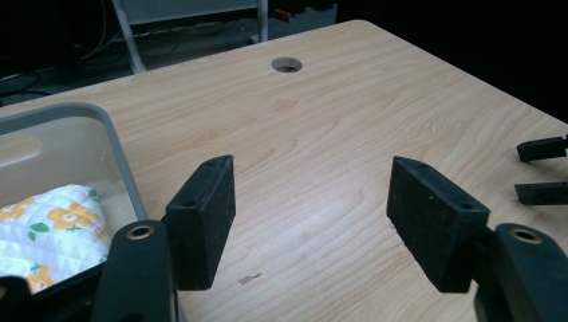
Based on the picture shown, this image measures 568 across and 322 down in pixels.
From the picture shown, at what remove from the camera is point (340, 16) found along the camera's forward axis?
53.13 inches

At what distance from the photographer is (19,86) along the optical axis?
142.2 cm

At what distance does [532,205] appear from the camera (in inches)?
11.83

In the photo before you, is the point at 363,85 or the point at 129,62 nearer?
the point at 363,85

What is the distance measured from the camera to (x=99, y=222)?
0.23 m

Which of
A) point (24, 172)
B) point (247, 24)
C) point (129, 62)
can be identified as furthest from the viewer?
point (247, 24)

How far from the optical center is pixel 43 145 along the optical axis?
0.24 metres

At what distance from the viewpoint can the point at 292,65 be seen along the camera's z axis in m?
0.47

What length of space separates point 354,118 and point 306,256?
0.668ft

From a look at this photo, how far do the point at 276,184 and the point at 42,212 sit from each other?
7.60 inches

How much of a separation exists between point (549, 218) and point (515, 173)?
0.06 meters

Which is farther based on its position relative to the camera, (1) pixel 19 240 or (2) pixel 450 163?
(2) pixel 450 163

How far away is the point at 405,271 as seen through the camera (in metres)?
0.25

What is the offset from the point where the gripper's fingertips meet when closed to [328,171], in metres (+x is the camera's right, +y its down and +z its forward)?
(0.039, 0.003, 0.204)

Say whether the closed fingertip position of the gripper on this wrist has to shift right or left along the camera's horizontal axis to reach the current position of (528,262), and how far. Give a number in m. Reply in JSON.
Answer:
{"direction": "right", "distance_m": 0.037}

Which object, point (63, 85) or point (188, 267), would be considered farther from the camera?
point (63, 85)

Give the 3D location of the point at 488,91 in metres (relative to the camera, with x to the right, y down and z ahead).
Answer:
(0.314, -0.107, 0.444)

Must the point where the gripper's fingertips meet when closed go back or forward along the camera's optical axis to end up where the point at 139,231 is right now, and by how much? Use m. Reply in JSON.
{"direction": "back", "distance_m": 0.046}

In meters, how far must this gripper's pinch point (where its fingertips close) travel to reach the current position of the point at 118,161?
0.14

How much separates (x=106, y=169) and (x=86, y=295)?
246 millimetres

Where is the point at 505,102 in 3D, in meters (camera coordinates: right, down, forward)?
(0.329, -0.087, 0.428)

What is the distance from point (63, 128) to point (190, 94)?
180 mm

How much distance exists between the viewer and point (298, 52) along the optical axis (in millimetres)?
494

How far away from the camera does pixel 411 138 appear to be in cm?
36.1

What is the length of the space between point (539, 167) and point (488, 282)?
0.38 meters

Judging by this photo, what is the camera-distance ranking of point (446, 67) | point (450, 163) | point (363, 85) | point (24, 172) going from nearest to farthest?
point (24, 172)
point (450, 163)
point (363, 85)
point (446, 67)

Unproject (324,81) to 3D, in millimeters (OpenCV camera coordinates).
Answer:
(61, -121, 438)
